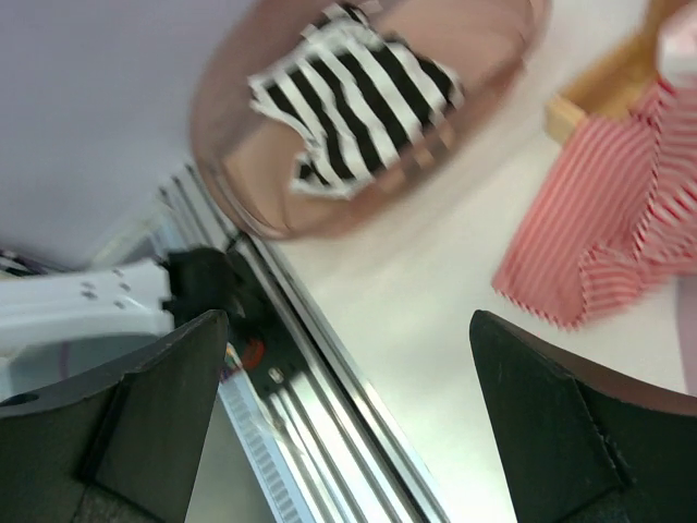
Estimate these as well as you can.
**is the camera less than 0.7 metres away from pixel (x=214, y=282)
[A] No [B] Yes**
[B]

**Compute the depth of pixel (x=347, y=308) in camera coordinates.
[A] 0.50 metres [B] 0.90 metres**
[A]

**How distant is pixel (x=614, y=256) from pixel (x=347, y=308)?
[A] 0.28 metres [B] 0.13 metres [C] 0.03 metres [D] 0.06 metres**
[A]

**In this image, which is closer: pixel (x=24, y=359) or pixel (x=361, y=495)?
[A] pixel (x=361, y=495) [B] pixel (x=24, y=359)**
[A]

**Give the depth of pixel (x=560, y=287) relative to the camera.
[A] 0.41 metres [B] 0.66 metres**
[A]

